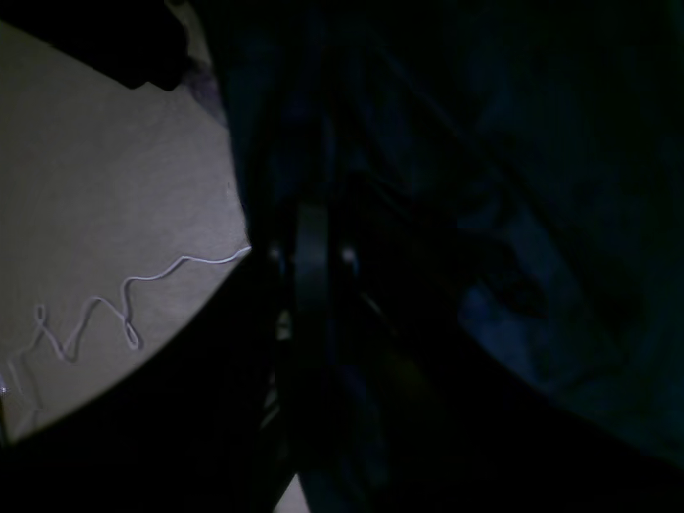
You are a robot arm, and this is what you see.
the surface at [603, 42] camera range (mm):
180
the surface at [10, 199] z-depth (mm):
1280
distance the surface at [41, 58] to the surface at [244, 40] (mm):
1465
